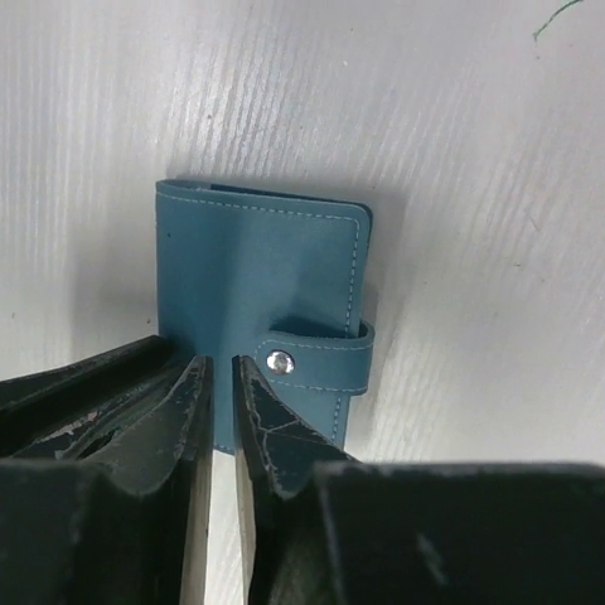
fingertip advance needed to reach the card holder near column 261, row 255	0.046 m
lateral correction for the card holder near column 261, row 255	right
